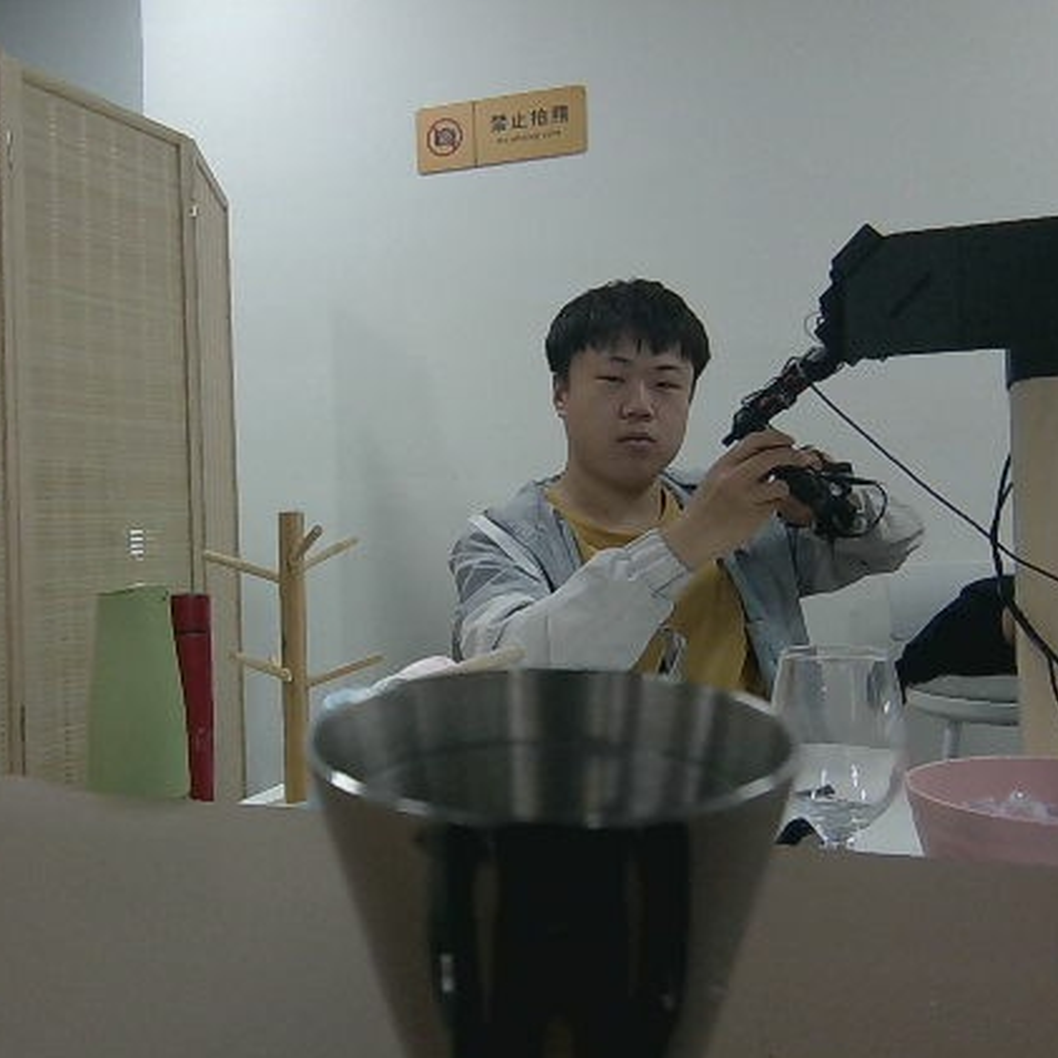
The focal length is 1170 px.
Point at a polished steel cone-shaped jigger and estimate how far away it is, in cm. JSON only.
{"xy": [556, 835], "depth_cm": 15.0}
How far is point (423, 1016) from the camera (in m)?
0.16
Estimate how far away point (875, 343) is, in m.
1.15
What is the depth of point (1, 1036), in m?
0.40
